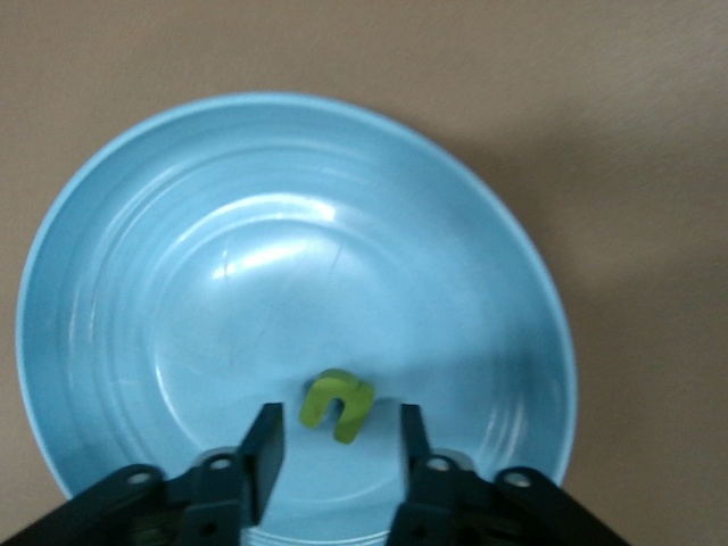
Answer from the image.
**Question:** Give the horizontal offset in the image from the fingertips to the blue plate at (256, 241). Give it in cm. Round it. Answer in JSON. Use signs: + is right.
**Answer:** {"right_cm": -3}

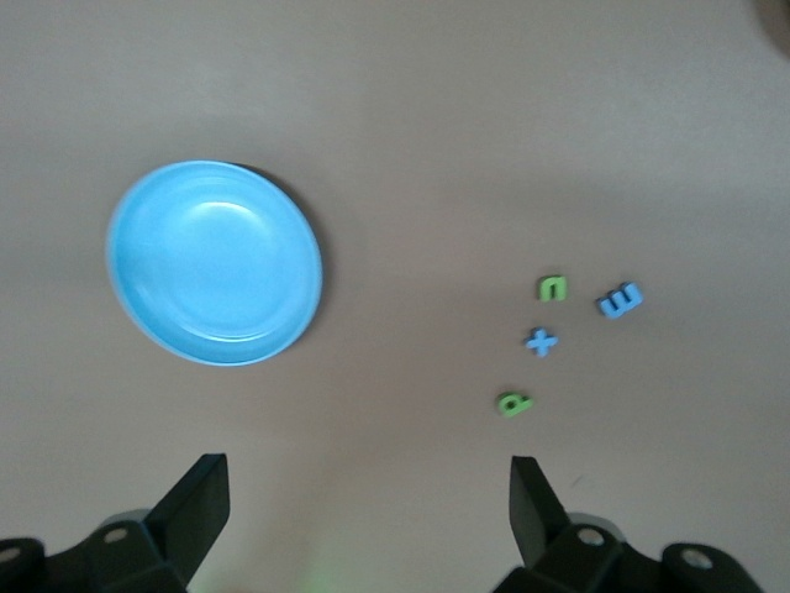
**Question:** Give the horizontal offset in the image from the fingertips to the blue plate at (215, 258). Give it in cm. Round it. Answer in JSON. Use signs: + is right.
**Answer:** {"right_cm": -17}

